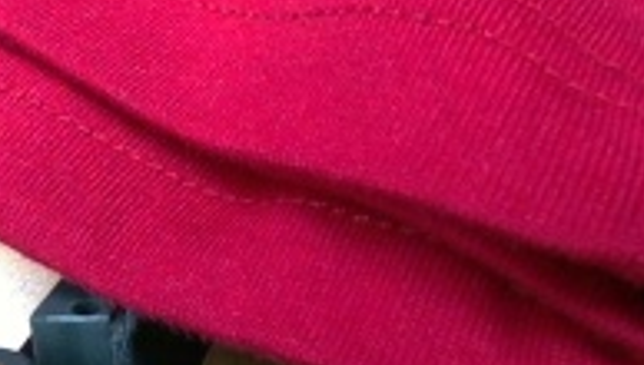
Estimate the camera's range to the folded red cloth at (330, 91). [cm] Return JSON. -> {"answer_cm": 7.6}
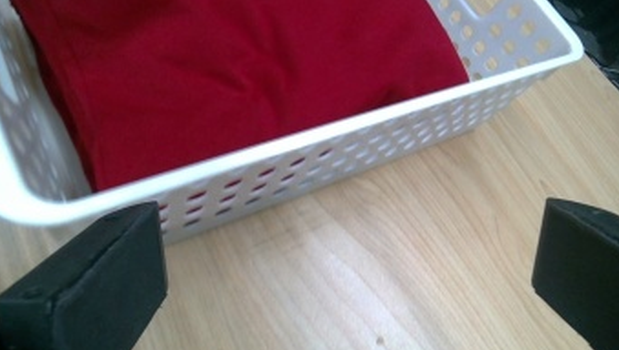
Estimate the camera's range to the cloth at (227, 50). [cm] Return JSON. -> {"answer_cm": 20.1}
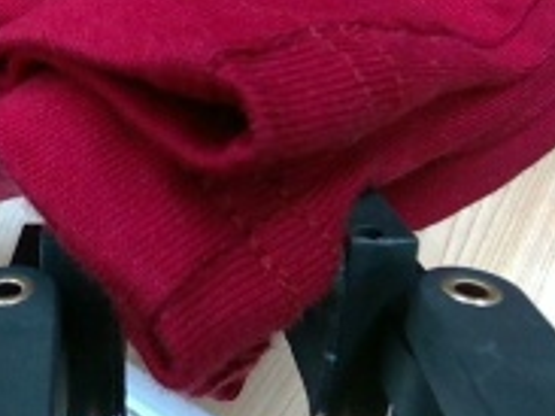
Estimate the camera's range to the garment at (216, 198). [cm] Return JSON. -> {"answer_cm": 7.4}
